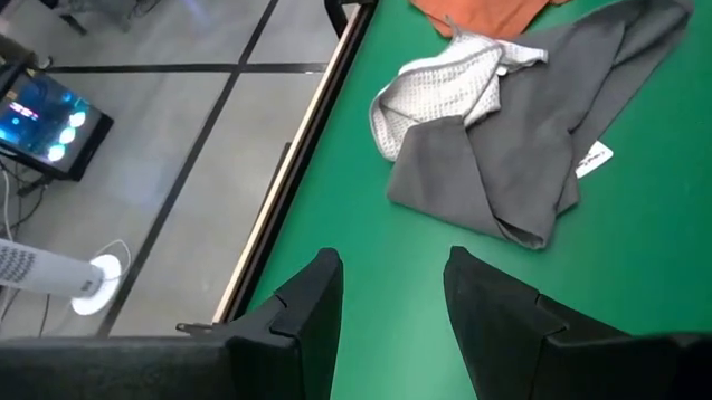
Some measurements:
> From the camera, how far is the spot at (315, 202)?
approximately 51.4 centimetres
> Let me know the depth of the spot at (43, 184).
approximately 241.2 centimetres
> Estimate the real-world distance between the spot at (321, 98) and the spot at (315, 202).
approximately 17.8 centimetres
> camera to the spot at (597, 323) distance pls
approximately 6.2 centimetres
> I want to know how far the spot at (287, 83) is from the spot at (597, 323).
approximately 204.8 centimetres
